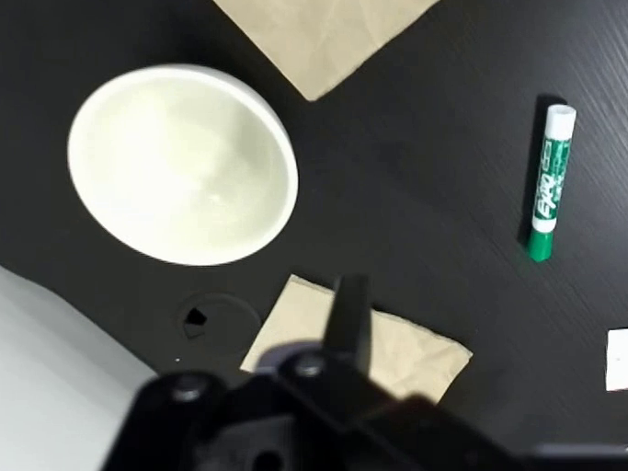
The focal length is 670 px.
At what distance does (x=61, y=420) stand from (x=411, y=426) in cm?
62.3

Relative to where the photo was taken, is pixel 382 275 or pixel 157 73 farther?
pixel 382 275

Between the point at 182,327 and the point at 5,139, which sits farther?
the point at 182,327

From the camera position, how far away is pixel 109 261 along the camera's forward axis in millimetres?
532

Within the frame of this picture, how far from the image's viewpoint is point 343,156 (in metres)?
0.466

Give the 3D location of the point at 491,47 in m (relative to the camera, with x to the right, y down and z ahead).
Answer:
(0.112, -0.119, 0.413)

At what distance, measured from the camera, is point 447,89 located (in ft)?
1.417

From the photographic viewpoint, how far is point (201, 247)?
451 mm

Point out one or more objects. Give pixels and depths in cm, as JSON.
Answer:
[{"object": "white slip", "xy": [622, 358], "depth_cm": 54.8}]

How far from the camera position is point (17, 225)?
1.711 feet

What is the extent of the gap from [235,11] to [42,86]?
0.446ft

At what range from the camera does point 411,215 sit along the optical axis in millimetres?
487

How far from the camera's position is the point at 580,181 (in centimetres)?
46.0

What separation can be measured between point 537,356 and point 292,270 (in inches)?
8.65

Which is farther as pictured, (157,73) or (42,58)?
(42,58)

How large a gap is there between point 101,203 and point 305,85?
14.4 centimetres

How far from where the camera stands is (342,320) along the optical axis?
13.4 cm

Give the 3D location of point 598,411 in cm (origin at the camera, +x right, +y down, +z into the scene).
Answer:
(25.8, 16.2, 58.6)
